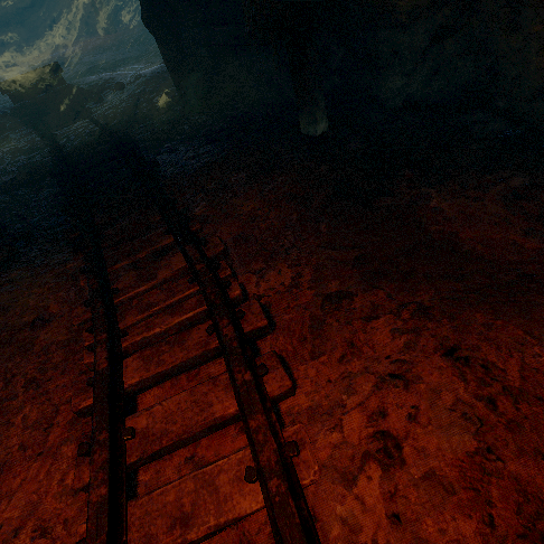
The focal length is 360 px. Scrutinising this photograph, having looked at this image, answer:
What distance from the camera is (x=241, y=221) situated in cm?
298

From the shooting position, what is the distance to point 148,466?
1776mm

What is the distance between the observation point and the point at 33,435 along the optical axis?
205 cm

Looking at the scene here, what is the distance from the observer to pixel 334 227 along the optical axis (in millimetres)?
2788

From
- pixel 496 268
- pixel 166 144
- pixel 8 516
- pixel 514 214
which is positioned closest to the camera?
pixel 8 516

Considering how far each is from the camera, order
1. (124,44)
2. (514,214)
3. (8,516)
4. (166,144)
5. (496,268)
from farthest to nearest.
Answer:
(124,44) → (166,144) → (514,214) → (496,268) → (8,516)

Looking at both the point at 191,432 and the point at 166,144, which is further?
the point at 166,144

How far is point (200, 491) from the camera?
154cm

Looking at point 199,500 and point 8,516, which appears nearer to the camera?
point 199,500

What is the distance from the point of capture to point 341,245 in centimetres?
264

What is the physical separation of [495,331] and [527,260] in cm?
77

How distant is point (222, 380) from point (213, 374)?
26cm

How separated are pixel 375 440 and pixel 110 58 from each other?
1299 cm

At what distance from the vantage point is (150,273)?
8.74ft

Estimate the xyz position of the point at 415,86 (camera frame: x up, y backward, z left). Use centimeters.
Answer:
(192, -362, -149)

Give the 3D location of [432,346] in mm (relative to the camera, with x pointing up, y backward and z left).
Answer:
(-343, -1679, -749)

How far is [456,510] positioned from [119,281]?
246 cm

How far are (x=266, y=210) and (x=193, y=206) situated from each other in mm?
709

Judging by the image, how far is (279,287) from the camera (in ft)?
8.15

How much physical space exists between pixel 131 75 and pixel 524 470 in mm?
9719

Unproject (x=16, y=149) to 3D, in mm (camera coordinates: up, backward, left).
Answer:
(1982, -5699, 4109)

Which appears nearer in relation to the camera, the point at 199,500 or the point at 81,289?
the point at 199,500

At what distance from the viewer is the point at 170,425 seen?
1.78m
